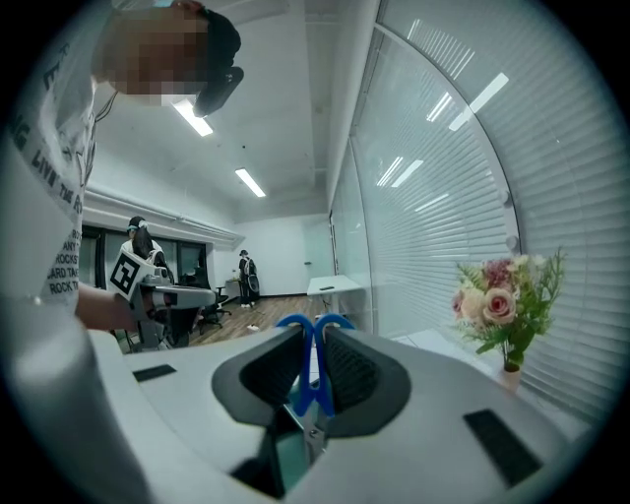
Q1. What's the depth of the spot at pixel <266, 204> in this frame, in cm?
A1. 480.5

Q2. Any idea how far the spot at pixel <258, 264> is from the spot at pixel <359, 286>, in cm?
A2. 389.5

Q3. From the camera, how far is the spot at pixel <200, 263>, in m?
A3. 3.494

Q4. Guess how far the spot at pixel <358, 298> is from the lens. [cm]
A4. 179.2

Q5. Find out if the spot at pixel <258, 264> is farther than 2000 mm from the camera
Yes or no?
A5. yes

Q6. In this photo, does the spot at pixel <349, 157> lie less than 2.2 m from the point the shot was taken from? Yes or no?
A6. yes

